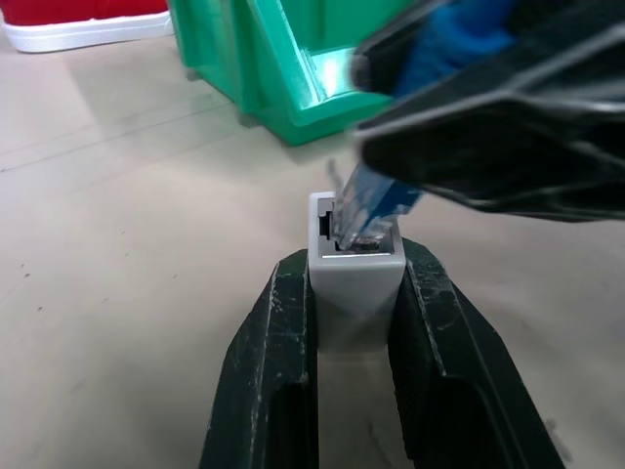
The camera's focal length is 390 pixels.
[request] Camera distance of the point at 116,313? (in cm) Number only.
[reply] 11.3
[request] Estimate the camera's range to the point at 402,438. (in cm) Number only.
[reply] 7.3
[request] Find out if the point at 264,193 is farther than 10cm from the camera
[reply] yep
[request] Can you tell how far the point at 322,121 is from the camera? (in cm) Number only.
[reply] 17.3
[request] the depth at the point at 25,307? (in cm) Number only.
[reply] 11.6
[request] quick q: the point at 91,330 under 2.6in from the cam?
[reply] nope
